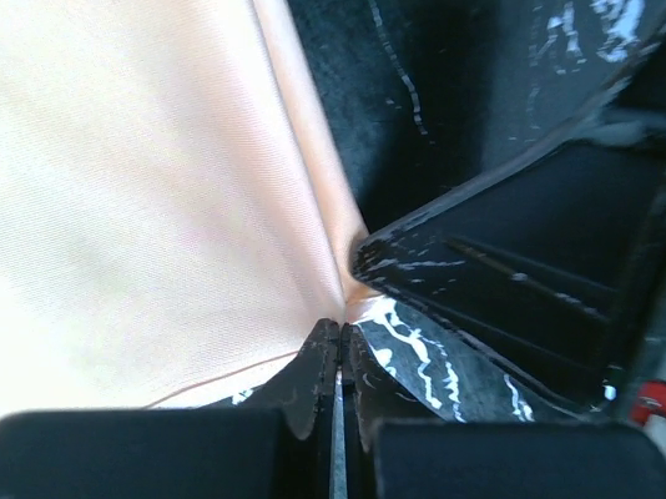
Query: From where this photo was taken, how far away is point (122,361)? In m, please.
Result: 0.145 m
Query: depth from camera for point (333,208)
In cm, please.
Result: 14.8 cm
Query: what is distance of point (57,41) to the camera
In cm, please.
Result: 11.6 cm
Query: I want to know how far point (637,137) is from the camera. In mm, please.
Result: 88 mm
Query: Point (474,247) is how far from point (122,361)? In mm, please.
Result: 106 mm
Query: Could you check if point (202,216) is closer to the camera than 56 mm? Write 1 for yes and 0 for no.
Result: 0
